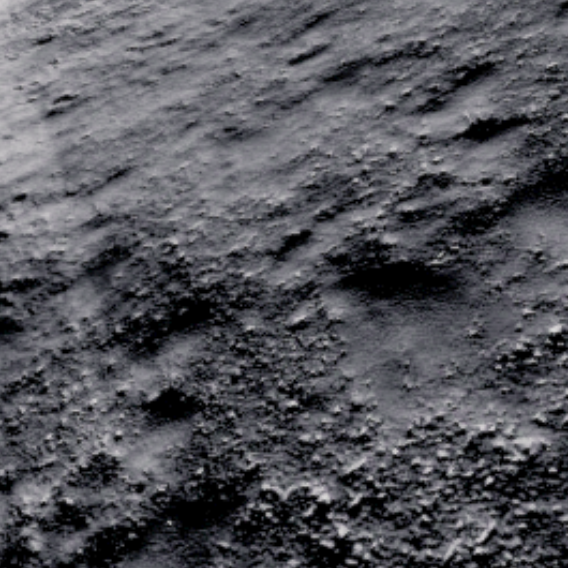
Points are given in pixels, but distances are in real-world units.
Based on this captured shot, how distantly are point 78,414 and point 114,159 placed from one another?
504 cm

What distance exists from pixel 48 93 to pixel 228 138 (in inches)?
310

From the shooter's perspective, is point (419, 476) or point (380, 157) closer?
point (419, 476)

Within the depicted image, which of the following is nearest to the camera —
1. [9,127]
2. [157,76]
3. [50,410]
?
[50,410]

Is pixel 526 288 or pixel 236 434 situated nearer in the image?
pixel 526 288

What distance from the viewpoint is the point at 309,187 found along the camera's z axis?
7.81 m

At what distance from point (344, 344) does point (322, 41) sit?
5.79 meters

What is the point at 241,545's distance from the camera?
5563 millimetres

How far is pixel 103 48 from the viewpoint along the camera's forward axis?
52.3 ft

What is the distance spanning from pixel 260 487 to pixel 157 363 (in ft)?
6.90

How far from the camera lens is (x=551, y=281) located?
533 cm

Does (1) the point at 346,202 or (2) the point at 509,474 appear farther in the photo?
(1) the point at 346,202

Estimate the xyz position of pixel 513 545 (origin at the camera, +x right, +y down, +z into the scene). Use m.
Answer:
(1.37, 1.50, 4.45)

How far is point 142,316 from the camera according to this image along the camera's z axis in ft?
26.3

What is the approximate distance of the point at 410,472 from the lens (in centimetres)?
511

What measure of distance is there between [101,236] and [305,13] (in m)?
5.11

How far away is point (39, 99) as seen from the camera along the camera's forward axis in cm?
1553

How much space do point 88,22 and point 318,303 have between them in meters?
15.5

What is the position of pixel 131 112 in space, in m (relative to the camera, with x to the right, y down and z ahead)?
(-2.77, -3.16, 12.18)

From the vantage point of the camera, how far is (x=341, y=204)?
7.29 meters

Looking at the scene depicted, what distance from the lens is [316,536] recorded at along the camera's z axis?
17.2ft

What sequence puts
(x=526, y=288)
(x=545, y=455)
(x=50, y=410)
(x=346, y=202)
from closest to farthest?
(x=545, y=455)
(x=526, y=288)
(x=346, y=202)
(x=50, y=410)

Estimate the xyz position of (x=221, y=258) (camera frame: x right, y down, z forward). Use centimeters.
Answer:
(-70, -35, 787)
